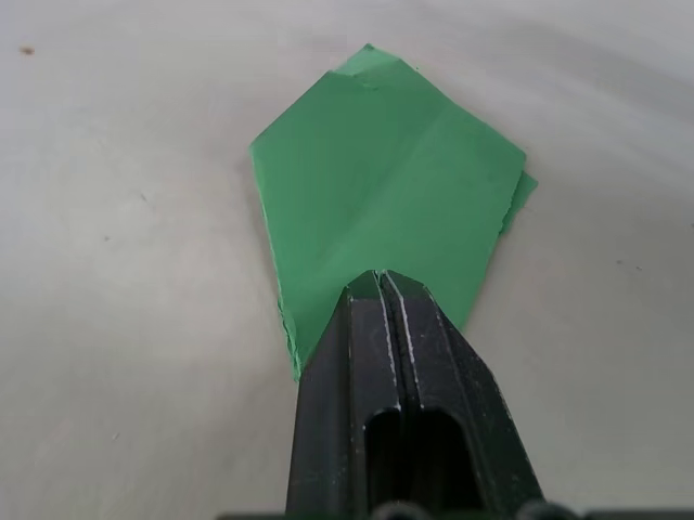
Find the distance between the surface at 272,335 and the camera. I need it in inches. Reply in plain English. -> I'd estimate 3.8 inches.
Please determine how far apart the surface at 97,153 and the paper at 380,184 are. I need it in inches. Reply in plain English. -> Just about 3.3 inches.
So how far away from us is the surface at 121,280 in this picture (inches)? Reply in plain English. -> It's about 4.1 inches away.
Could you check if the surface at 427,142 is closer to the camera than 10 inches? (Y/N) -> Y
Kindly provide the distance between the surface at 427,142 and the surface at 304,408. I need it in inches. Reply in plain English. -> The distance is about 4.0 inches.
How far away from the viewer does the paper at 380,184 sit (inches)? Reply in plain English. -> I'd estimate 4.8 inches.
